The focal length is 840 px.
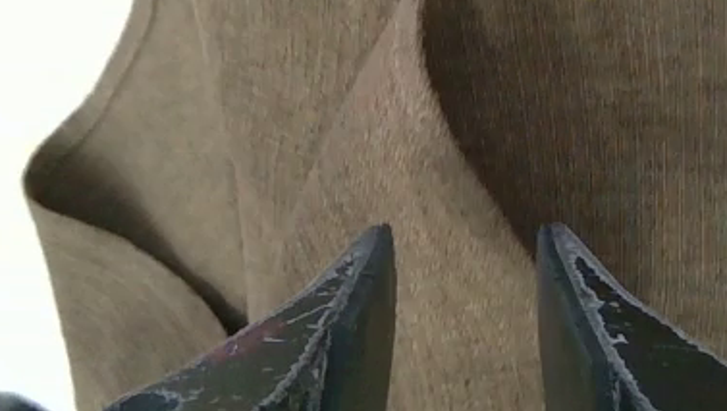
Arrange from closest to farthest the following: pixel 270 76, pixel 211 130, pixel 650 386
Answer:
pixel 650 386, pixel 270 76, pixel 211 130

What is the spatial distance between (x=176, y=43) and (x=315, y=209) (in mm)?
105

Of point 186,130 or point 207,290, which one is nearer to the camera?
point 186,130

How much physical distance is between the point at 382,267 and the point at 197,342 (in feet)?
0.67

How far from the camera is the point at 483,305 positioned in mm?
171

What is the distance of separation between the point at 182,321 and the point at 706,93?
221 mm

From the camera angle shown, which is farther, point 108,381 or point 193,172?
point 108,381

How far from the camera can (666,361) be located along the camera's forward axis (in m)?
0.09

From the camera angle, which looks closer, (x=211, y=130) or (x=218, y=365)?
(x=218, y=365)

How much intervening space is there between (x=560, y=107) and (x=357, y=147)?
1.70 inches

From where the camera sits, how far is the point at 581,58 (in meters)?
0.16

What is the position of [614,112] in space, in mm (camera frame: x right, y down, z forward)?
(51, -18, 162)

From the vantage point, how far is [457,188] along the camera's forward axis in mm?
160

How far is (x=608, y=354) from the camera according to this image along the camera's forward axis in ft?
0.29

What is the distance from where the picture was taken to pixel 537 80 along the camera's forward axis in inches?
6.54

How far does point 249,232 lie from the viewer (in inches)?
9.45

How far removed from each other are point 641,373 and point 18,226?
1.234ft

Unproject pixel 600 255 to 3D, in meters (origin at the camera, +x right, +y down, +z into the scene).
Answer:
(0.050, 0.011, 0.171)

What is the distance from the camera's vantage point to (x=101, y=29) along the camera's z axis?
30.8 cm

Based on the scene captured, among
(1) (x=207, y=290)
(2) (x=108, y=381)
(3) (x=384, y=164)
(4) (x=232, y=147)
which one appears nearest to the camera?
(3) (x=384, y=164)

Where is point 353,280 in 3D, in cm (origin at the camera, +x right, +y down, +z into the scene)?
(-0.1, 1.0, 11.5)

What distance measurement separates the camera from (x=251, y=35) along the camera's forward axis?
0.20 meters

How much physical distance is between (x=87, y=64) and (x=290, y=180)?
0.474ft
